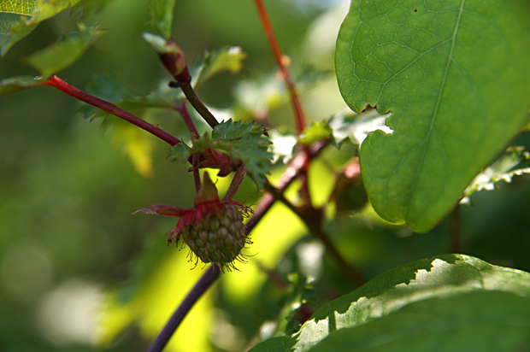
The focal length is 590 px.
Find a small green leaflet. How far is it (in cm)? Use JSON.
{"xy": [233, 146], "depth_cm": 11.9}
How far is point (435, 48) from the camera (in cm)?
11.4
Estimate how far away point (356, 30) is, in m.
0.120
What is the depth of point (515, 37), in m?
0.111
